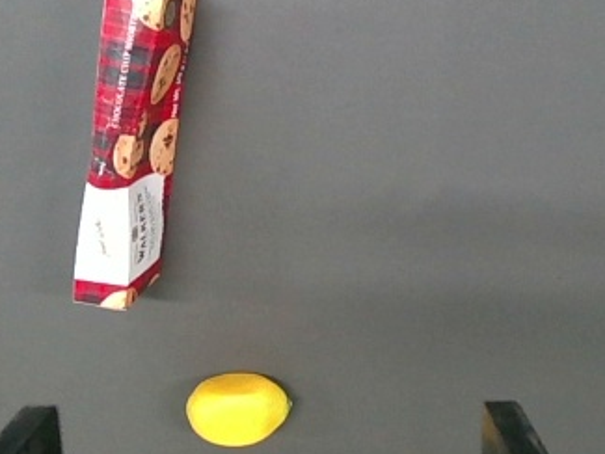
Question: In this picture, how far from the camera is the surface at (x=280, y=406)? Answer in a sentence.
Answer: By my estimate, the surface at (x=280, y=406) is 591 millimeters from the camera.

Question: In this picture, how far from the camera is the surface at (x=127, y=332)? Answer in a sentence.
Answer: By my estimate, the surface at (x=127, y=332) is 600 millimeters from the camera.

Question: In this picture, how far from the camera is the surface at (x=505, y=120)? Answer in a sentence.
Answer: By my estimate, the surface at (x=505, y=120) is 555 millimeters from the camera.

